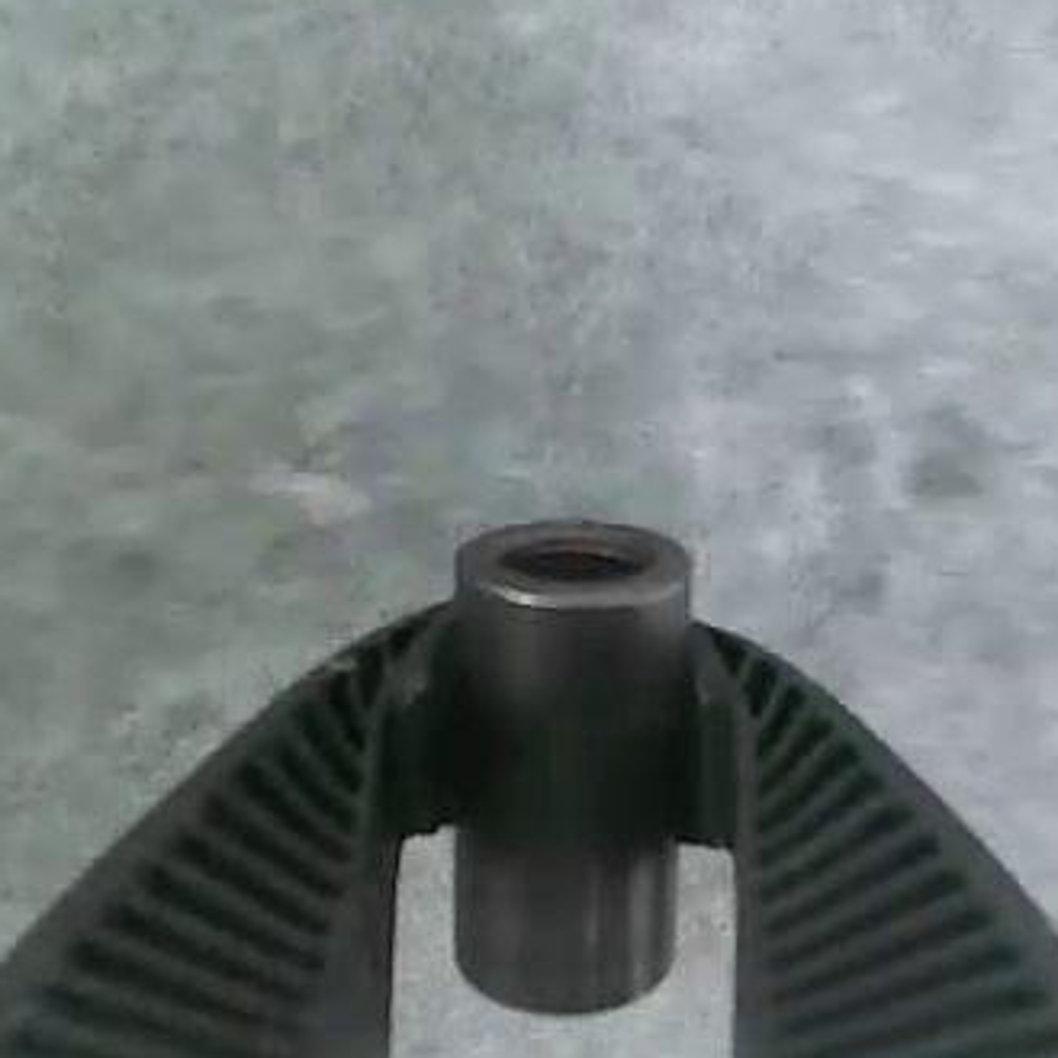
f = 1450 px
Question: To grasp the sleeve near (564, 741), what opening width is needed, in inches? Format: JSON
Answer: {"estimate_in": 0.8}

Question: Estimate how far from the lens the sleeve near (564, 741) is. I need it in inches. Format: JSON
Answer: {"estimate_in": 4.5}

